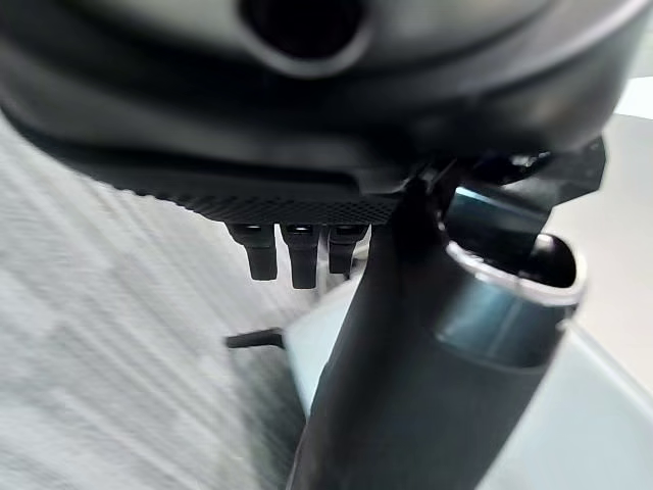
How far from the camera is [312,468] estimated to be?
77 millimetres

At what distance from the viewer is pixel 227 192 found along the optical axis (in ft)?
0.204

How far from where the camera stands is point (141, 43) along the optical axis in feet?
0.133

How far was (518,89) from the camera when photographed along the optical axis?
47 millimetres

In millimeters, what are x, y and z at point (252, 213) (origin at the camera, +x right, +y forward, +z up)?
(-22, 78, 11)

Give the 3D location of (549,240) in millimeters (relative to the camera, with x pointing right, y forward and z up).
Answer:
(43, 64, 3)

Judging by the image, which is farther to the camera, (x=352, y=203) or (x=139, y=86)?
(x=352, y=203)

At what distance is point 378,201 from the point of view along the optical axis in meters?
0.069

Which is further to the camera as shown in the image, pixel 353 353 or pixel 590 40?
pixel 353 353

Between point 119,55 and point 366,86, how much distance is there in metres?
0.034

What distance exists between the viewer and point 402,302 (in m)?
0.053

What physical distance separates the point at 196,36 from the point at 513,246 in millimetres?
63

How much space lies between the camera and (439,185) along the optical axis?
2.44 inches

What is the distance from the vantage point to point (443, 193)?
0.060 m

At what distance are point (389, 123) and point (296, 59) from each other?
0.65 inches

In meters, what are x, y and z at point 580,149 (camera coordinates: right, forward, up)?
(0.047, 0.060, 0.021)

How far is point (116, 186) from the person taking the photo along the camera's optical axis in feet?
0.199

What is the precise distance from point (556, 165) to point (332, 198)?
0.046m

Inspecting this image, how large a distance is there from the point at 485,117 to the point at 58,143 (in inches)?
2.77

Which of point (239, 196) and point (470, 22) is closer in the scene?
point (470, 22)

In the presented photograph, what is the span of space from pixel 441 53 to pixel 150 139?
0.153ft
